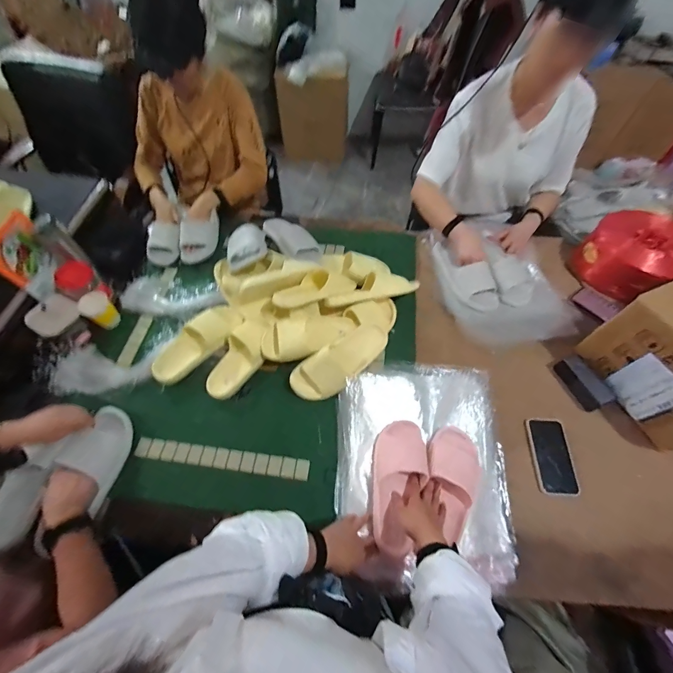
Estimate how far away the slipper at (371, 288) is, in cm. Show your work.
Opposite edges: (325, 301), (419, 283)
Real size parallel to the image plane ≈ 25.9 cm
Size in pixels = √((419 - 325)² + (301 - 283)²) = 96 px
Focal length ≈ 330 px
Distance = focal length × real size / size in pixels = 330 × 25.9 / 96 = 89.0 cm
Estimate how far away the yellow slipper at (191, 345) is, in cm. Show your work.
Opposite edges: (152, 376), (235, 310)
Real size parallel to the image plane ≈ 27.3 cm
Size in pixels = √((235 - 152)² + (376 - 310)²) = 106 px
Distance = focal length × real size / size in pixels = 330 × 27.3 / 106 = 85.0 cm
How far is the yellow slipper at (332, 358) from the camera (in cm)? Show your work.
Opposite edges: (294, 393), (388, 335)
Real size parallel to the image plane ≈ 26.6 cm
Size in pixels = √((388 - 294)² + (393 - 335)²) = 110 px
Distance = focal length × real size / size in pixels = 330 × 26.6 / 110 = 79.8 cm
